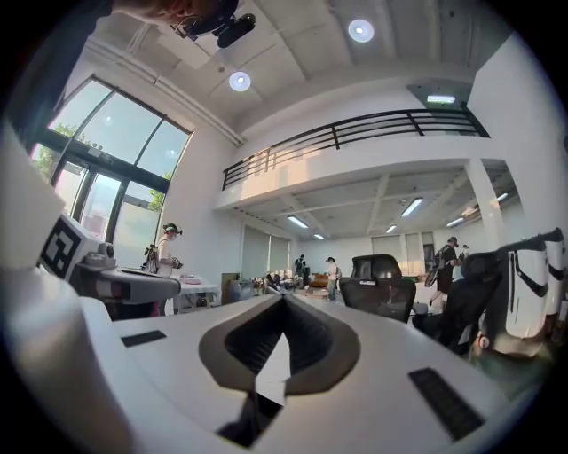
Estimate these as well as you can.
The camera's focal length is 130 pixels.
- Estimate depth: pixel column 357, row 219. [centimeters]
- ~434 centimetres
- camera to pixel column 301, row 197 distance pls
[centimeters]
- ~316 centimetres
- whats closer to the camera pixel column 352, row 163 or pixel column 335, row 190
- pixel column 352, row 163
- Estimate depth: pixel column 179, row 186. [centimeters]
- ~252 centimetres
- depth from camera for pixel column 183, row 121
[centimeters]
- ~246 centimetres
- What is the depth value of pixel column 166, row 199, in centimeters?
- ~227 centimetres
